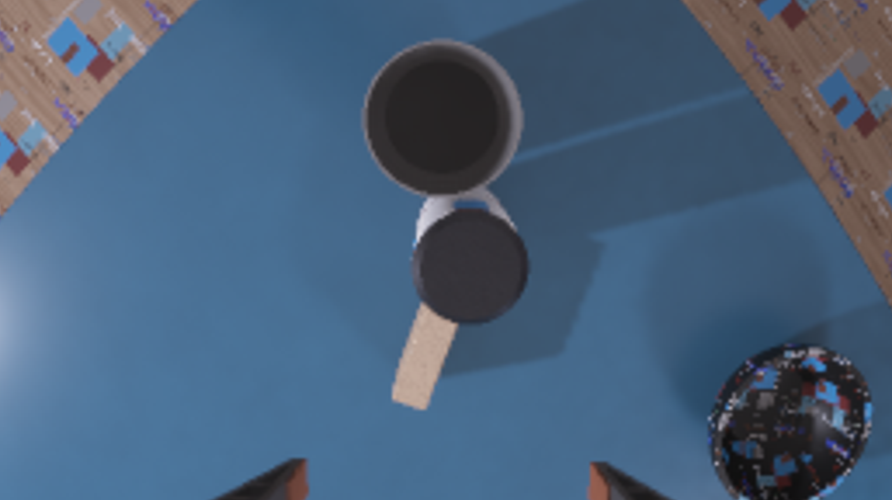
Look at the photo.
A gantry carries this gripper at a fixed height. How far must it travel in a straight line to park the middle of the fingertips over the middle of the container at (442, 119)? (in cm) approximately 7.4 cm
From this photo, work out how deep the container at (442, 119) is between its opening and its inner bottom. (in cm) approximately 11.2 cm
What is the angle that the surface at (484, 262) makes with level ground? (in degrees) approximately 0 deg
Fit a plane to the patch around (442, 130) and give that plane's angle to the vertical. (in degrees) approximately 90 deg
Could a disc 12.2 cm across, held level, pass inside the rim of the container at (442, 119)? no
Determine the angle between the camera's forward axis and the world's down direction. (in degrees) approximately 11 deg
